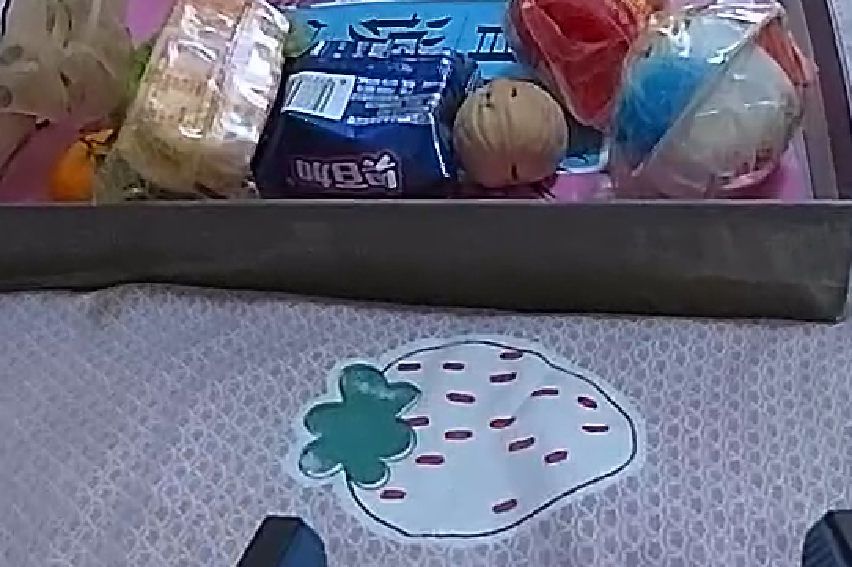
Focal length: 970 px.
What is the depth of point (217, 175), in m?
0.237
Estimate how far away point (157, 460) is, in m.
0.203
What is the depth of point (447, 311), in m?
0.243
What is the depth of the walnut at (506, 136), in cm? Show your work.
Real span ≈ 3.3 cm
Endpoints: (451, 136), (569, 136)
Span in the image = 569 − 451 = 118 px
Depth = focal length × real span ÷ span in the image = 970 × 3.3 ÷ 118 = 27.1 cm
